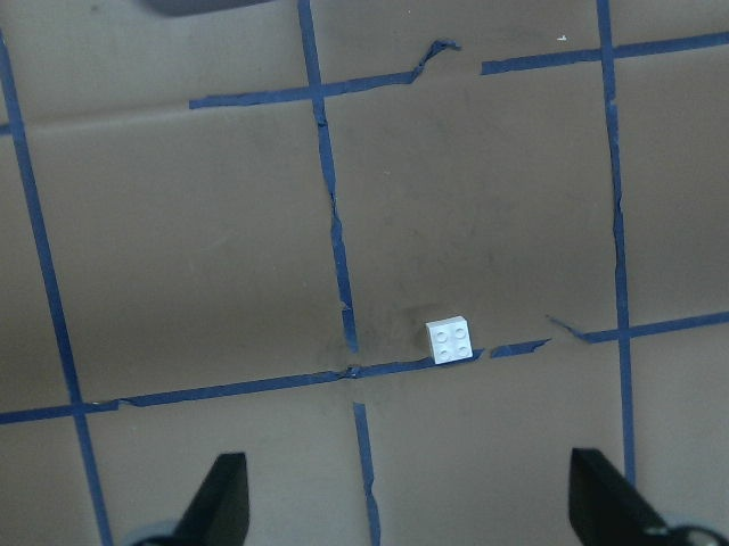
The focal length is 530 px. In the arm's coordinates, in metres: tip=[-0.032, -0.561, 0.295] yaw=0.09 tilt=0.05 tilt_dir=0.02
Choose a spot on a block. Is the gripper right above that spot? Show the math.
Block: pixel (449, 336)
Spot straight below the gripper: (365, 308)
Offset right in the image ≈ 0.067 m
Offset up in the image ≈ -0.022 m
Image right, in the arm's axes = (cos(yaw), sin(yaw)) = (cos(0.09), sin(0.09)) = (0.996, 0.090)
Image up, in the arm's axes = (-sin(yaw), cos(yaw)) = (-0.090, 0.996)
Move = offset right × image right + offset up × image up = 0.067 × (0.996, 0.090) + (-0.022) × (-0.090, 0.996) = (0.069, -0.016) m
Target = tip + move = (-0.032, -0.561) + (0.069, -0.016) = (0.037, -0.577) m
Distance to move = √(0.069² + (-0.016)²) = 0.071 m
Lined up (within 0.02 m)? 0.071 ≥ 0.02, so no
